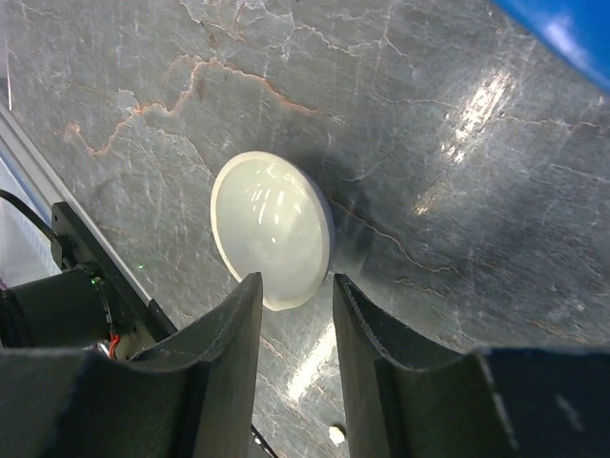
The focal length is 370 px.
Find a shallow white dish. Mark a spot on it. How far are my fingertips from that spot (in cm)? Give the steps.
Where the fingertips would meet: pixel (298, 282), depth ≈ 14.9 cm
Shallow white dish: pixel (272, 219), depth ≈ 15.4 cm
Forward = object depth − fingertip depth = 15.4 − 14.9 = 0.5 cm
Right of the fingertips ≈ -1.1 cm
Down from the fingertips ≈ -2.5 cm
Straight-line distance = √(forward² + right² + down²) = √(0.5² + (-1.1)² + (-2.5)²) = 2.8 cm
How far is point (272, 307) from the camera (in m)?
0.158
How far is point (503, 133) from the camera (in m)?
0.111
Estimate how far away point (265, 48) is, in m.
0.159
